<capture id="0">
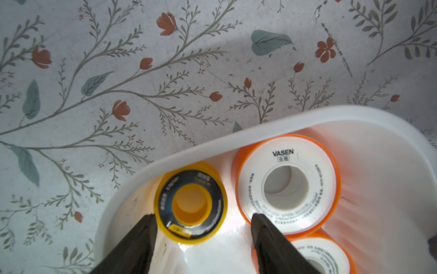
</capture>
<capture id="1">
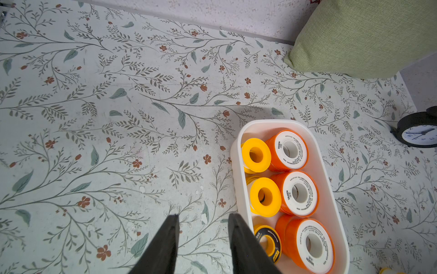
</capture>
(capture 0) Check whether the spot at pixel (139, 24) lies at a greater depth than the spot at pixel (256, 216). yep
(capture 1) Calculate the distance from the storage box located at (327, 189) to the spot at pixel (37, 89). 20.9 inches
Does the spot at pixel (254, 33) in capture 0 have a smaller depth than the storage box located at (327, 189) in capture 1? yep
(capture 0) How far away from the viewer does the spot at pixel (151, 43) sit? 4.6 inches
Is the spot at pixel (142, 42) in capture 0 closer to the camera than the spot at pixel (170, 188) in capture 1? yep
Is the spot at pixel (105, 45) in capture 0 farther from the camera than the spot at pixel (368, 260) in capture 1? nope
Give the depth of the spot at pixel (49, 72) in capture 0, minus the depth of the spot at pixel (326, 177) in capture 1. -5.9 inches
